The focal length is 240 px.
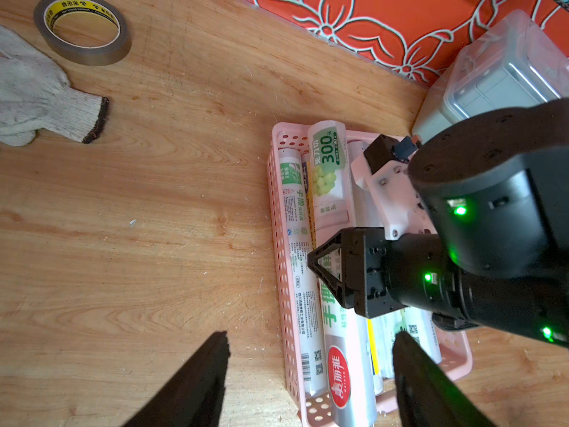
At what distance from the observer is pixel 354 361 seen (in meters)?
0.235

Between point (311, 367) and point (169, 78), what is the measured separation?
43.4cm

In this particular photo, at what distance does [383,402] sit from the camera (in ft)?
0.874

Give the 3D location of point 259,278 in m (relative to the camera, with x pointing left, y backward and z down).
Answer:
(0.034, -0.343, 0.085)

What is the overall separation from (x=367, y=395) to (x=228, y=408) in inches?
6.54

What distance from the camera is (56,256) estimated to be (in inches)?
11.38

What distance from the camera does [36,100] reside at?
311mm

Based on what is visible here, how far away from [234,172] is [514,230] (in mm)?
338

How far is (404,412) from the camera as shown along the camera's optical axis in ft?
0.265

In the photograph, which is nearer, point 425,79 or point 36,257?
point 36,257

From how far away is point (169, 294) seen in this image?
1.013 feet

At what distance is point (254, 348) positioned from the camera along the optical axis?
319 mm

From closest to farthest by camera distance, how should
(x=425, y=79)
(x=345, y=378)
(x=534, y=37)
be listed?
1. (x=345, y=378)
2. (x=534, y=37)
3. (x=425, y=79)

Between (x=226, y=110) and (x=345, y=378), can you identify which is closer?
(x=345, y=378)

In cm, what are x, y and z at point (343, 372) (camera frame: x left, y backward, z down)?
(-6.0, -23.7, 14.8)

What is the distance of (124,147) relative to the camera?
33.9 centimetres

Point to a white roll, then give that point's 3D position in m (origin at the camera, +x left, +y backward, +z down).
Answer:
(342,354), at (-0.060, -0.240, 0.133)

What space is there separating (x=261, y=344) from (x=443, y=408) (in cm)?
29.5
